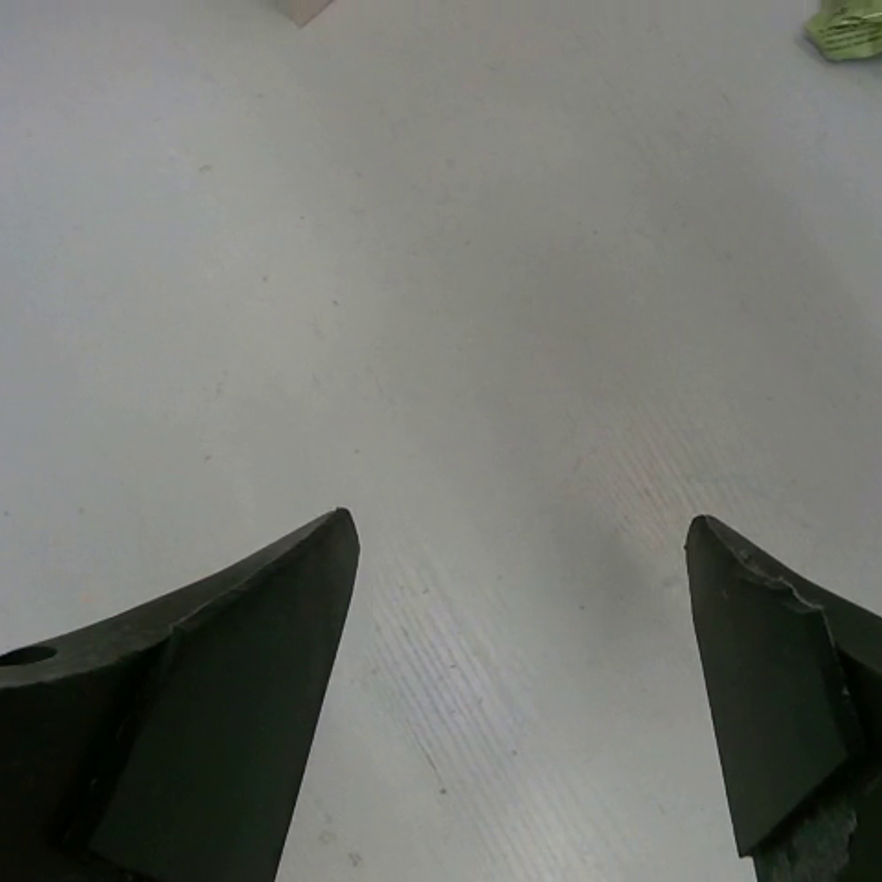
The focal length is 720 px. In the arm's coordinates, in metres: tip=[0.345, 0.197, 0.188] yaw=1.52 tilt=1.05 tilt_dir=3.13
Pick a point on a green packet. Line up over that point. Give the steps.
Green packet: at (849, 28)
Going straight down, the gripper lands at: (559, 553)
Offset right in the image ≈ 0.128 m
Offset up in the image ≈ 0.231 m
Image right, in the arm's axes = (cos(yaw), sin(yaw)) = (cos(1.52), sin(1.52)) = (0.051, 0.999)
Image up, in the arm's axes = (-sin(yaw), cos(yaw)) = (-0.999, 0.051)
Move = offset right × image right + offset up × image up = 0.128 × (0.051, 0.999) + 0.231 × (-0.999, 0.051) = (-0.224, 0.140) m
New position = tip + move = (0.345, 0.197) + (-0.224, 0.140) = (0.121, 0.337) m
Length of the move = √((-0.224)² + 0.140²) = 0.264 m
Lined up before moving (within 0.02 m)? 0.264 ≥ 0.02, so no
